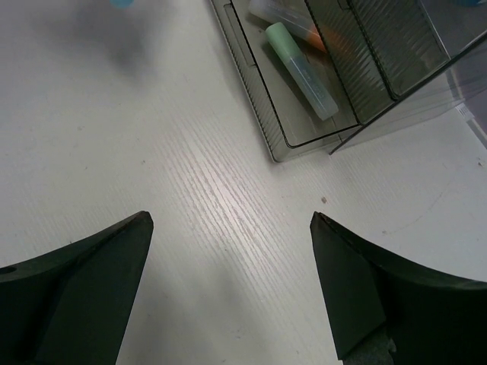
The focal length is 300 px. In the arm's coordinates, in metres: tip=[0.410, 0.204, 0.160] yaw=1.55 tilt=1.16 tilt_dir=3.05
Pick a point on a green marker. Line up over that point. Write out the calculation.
Green marker: at (281, 41)
Spot straight below the gripper: (213, 243)
Gap right in the picture: about 0.064 m
Gap up in the picture: about 0.210 m
Picture right, in the arm's axes = (cos(yaw), sin(yaw)) = (cos(1.55), sin(1.55)) = (0.021, 1.000)
Picture up, in the arm's axes = (-sin(yaw), cos(yaw)) = (-1.000, 0.021)
Move = gap right * picture right + gap up * picture up = 0.064 * (0.021, 1.000) + 0.210 * (-1.000, 0.021) = (-0.209, 0.068) m
Target = tip + move = (0.410, 0.204) + (-0.209, 0.068) = (0.201, 0.272) m
Length of the move = sqrt((-0.209)^2 + 0.068^2) = 0.220 m
Lined up before moving (within 0.02 m)? 0.220 >= 0.02, so no
